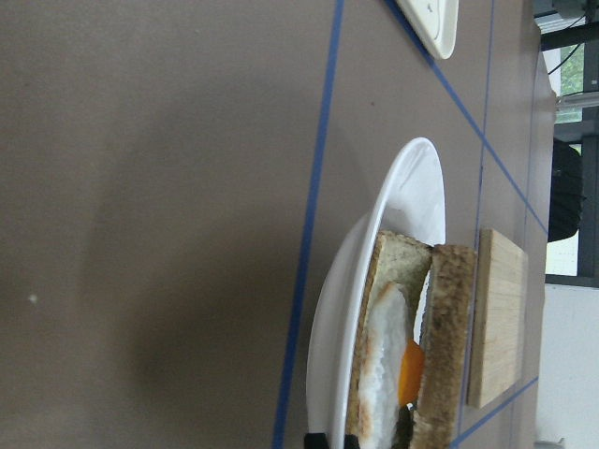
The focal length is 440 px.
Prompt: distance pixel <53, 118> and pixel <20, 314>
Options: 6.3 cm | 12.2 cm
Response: 6.3 cm

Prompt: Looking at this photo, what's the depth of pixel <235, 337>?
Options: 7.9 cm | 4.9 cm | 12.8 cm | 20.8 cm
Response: 20.8 cm

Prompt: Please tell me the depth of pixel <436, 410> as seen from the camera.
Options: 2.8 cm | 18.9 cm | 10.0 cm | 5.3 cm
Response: 18.9 cm

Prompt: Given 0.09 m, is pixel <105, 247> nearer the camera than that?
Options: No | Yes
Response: No

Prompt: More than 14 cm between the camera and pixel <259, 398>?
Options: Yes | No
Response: Yes

